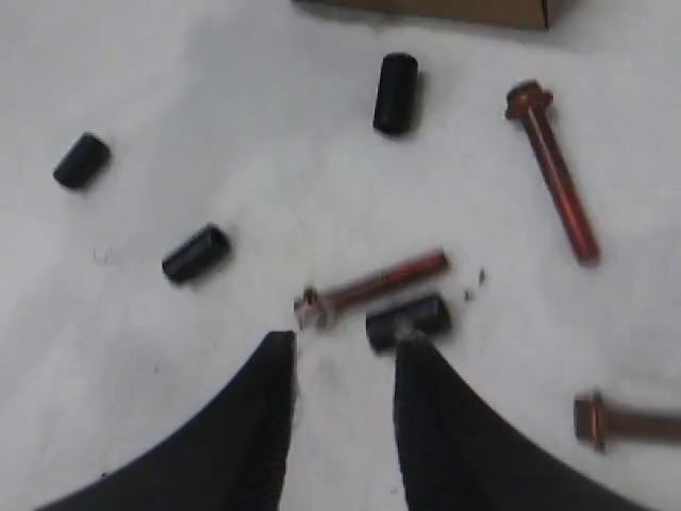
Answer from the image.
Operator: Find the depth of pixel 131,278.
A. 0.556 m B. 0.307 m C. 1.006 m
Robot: B
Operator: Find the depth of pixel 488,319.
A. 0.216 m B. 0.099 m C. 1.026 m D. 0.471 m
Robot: A
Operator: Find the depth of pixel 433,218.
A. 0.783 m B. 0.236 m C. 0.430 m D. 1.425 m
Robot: B
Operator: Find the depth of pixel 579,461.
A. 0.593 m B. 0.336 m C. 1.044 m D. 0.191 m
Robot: D
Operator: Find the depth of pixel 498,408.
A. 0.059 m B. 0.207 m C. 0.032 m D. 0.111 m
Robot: B
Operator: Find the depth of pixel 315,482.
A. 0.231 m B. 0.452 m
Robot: A
